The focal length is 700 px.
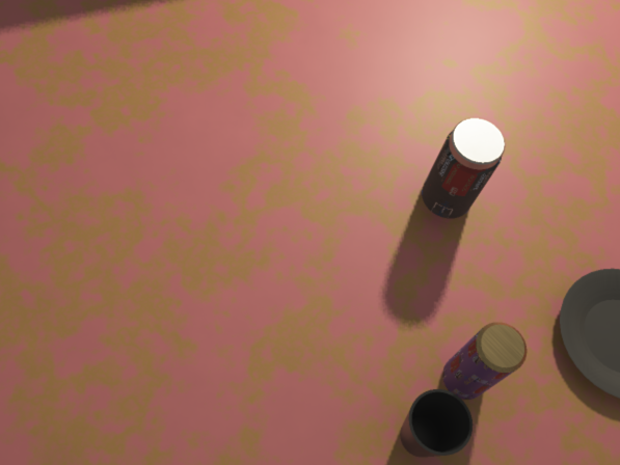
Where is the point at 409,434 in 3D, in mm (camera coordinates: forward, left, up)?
(720, -103, -208)

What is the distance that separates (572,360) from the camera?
0.830 meters

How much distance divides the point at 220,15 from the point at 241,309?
459mm

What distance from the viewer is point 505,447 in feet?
2.611

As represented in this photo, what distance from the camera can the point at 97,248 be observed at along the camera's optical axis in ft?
2.792

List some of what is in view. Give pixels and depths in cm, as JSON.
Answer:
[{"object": "cup", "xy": [436, 425], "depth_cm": 79.1}, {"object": "jar", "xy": [462, 167], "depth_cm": 80.9}, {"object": "can", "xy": [485, 360], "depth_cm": 70.0}]

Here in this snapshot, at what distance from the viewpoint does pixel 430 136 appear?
972 millimetres

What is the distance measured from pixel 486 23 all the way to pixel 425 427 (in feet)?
2.058

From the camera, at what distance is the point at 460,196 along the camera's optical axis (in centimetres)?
85.8

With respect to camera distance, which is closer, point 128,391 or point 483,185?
point 128,391

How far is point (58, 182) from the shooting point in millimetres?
885

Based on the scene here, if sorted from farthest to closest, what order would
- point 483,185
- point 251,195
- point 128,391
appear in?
point 251,195 → point 483,185 → point 128,391

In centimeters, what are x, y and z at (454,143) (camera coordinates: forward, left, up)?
(80.1, -16.6, 10.2)

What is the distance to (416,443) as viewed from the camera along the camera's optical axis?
709 mm

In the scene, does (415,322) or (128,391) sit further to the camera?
(415,322)

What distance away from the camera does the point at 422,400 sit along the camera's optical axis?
0.737m

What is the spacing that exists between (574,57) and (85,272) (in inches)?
30.50

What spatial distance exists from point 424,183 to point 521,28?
0.344 meters
